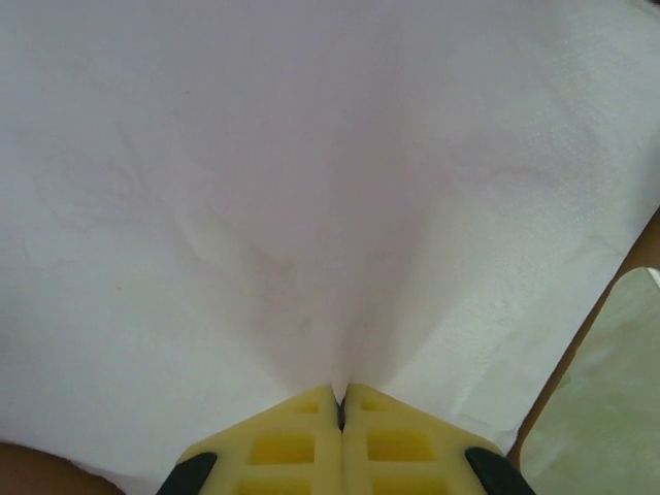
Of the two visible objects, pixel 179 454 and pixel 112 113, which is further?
pixel 179 454

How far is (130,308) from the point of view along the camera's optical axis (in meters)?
0.124

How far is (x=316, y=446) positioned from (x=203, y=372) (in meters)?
0.073

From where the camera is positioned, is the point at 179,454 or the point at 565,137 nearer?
the point at 565,137

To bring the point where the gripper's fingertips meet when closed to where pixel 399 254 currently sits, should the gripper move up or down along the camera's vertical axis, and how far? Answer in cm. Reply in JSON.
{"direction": "up", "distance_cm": 3.5}

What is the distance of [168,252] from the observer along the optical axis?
0.119m

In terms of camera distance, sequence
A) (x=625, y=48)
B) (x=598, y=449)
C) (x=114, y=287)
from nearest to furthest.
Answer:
(x=625, y=48) < (x=114, y=287) < (x=598, y=449)

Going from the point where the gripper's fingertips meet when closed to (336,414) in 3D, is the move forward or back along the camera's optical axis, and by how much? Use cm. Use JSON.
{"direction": "back", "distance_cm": 1.8}

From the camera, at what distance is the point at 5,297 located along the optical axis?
12.7 centimetres

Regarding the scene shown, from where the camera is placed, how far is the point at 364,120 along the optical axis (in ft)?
0.349

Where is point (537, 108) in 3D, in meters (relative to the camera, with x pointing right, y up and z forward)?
(0.053, 0.036, 0.102)

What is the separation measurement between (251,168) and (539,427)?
6.12 inches

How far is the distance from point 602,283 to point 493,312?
34 mm

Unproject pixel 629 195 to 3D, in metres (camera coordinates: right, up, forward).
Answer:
(0.082, 0.015, 0.109)

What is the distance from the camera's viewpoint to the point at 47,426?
0.136 metres

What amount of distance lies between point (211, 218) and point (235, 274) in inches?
0.71

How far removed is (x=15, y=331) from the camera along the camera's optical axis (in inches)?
5.11

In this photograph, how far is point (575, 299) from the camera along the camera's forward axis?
0.118m

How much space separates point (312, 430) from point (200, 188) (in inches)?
2.89

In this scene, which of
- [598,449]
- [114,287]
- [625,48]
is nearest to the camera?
[625,48]

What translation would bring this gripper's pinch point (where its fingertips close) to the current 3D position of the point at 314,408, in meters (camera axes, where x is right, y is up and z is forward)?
(-0.006, 0.004, -0.013)

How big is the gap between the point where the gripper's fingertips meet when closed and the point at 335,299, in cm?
3.4

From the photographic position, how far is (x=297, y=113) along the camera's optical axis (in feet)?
0.350

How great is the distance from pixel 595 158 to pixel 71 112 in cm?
14.2

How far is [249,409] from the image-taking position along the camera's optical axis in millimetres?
130

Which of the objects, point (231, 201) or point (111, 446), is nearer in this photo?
point (231, 201)

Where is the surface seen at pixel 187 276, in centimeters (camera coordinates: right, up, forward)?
(-4.4, -0.9, 12.1)
